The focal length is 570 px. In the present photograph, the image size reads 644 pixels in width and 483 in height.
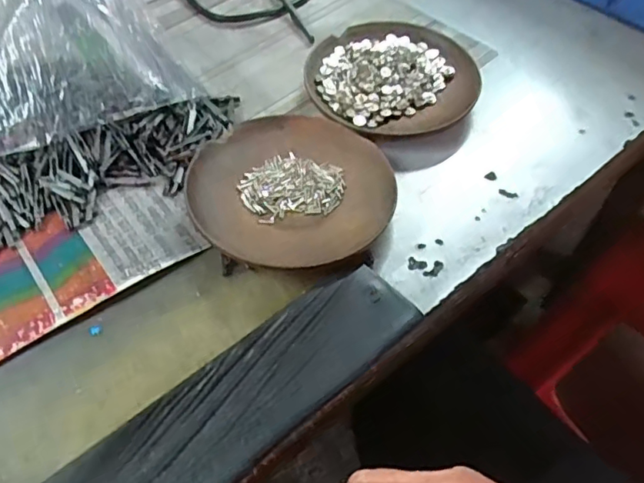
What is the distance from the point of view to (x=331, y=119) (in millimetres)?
361

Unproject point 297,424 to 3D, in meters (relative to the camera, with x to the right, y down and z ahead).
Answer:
(-0.011, 0.081, 0.252)

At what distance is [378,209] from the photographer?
0.32 metres

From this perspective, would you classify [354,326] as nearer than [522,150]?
Yes

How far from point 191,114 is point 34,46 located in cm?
9.6

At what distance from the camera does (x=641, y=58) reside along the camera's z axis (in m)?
0.42

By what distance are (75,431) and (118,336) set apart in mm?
47

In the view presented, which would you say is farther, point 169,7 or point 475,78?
point 169,7

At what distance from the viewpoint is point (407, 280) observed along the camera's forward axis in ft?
1.00

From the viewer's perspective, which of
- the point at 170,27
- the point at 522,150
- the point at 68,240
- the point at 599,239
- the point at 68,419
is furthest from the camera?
the point at 599,239

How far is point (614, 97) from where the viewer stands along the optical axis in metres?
0.40

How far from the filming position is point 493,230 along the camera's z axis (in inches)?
12.78

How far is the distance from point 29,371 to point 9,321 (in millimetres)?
31

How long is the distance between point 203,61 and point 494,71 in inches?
8.42

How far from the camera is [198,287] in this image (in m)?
0.30

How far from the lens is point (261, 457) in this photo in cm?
24.3

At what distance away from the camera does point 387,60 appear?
1.283ft

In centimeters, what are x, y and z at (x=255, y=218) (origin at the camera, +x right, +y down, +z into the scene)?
(-3.7, -1.3, 31.7)

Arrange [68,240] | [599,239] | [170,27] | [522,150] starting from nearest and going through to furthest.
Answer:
[68,240]
[522,150]
[170,27]
[599,239]

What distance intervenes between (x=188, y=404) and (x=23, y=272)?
0.13 m

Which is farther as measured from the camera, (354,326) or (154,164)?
(154,164)

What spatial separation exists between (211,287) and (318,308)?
6.1 centimetres

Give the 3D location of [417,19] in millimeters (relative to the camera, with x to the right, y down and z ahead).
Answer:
(74, -173, 445)
